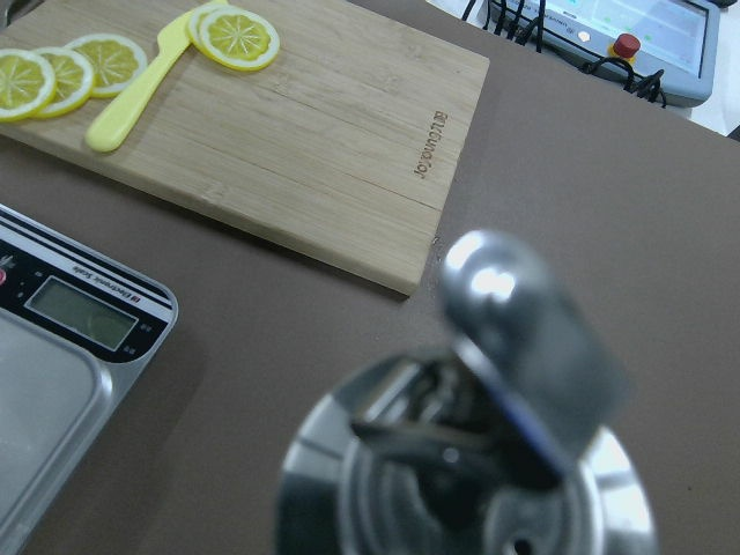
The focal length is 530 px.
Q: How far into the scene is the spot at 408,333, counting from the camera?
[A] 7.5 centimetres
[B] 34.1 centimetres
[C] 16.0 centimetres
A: [B] 34.1 centimetres
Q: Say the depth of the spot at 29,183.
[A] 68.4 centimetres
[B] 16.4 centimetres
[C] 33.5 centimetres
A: [C] 33.5 centimetres
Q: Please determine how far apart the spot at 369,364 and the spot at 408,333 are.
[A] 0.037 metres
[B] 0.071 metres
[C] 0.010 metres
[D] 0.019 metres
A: [A] 0.037 metres
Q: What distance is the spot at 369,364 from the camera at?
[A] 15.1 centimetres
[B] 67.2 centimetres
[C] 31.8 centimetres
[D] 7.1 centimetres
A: [C] 31.8 centimetres
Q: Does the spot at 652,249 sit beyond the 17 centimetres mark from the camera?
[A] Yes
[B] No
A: [A] Yes
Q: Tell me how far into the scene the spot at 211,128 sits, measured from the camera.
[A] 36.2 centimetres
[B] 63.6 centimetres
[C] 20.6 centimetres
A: [A] 36.2 centimetres
